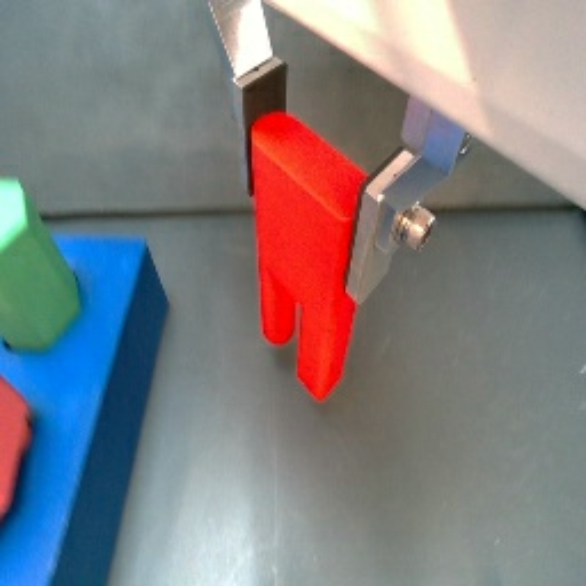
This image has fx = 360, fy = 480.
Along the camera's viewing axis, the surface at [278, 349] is 0.239 meters out.
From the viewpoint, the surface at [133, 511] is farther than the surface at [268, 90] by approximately 0.055 meters.
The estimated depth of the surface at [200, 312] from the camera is 0.253 meters.
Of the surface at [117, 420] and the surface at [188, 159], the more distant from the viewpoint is the surface at [188, 159].
